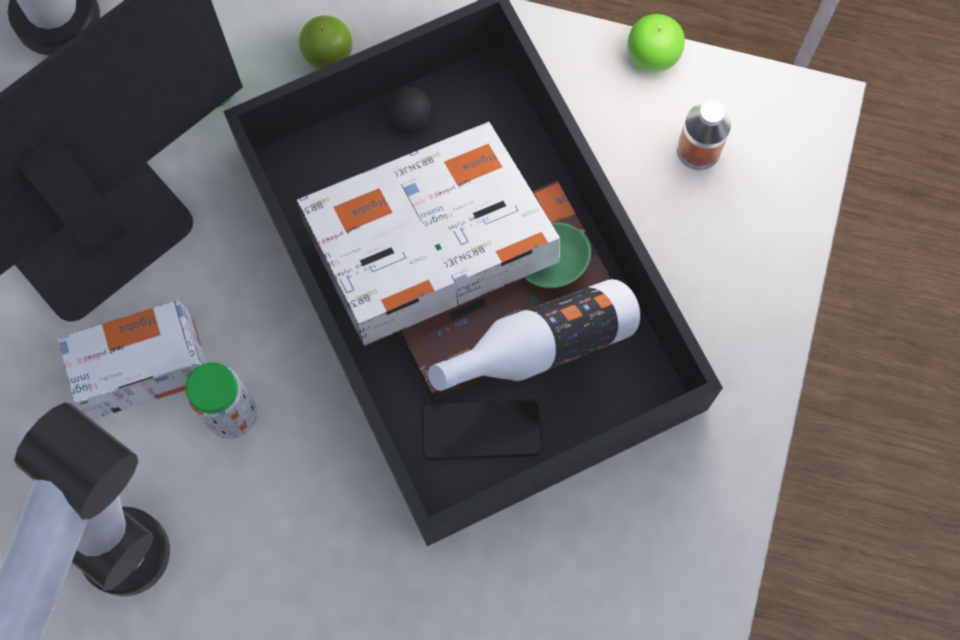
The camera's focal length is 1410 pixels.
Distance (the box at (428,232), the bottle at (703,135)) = 0.4 m
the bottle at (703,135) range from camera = 1.8 m
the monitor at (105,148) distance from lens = 1.7 m
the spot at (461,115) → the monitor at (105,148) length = 0.5 m
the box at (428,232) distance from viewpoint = 1.8 m
